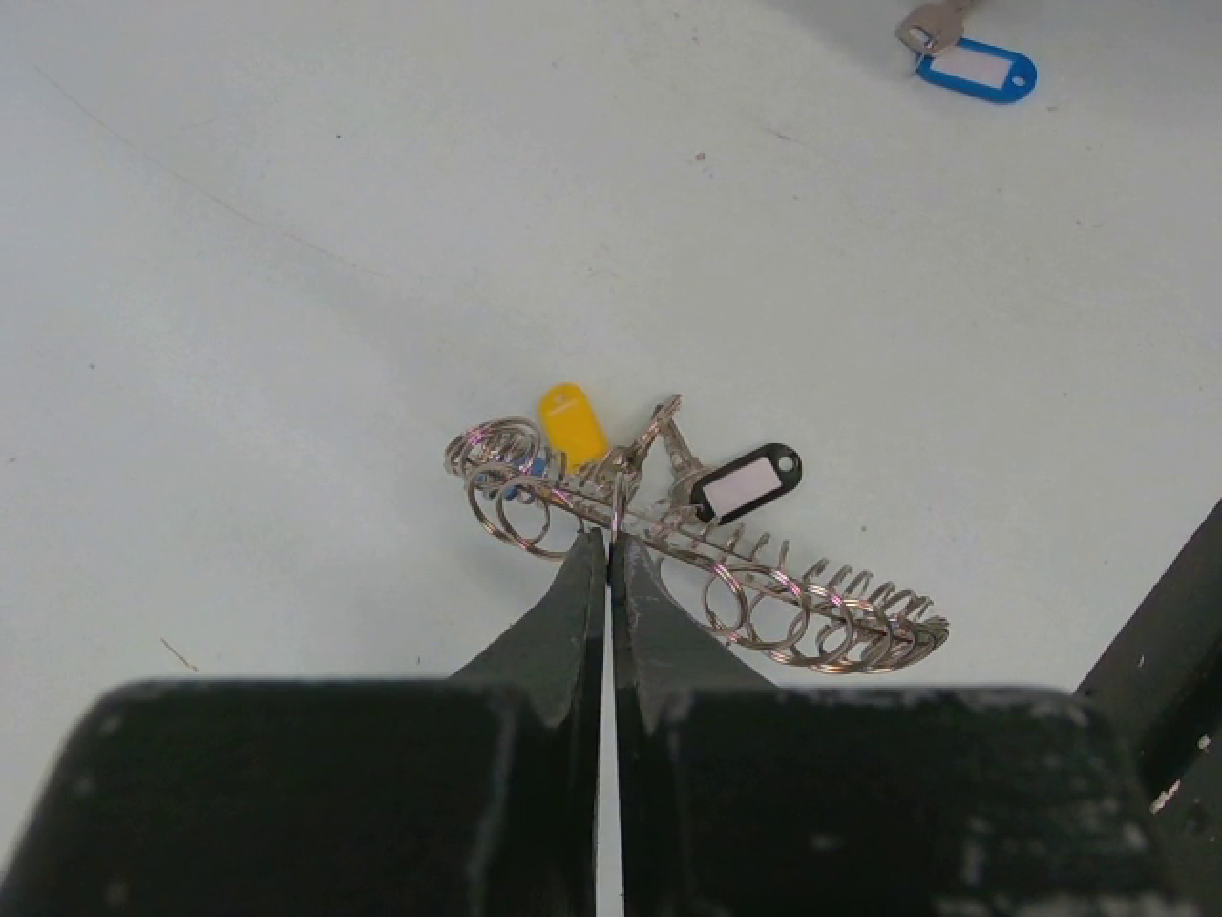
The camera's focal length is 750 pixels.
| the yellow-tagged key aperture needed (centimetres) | 2.1 |
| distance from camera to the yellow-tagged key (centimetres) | 31.8 |
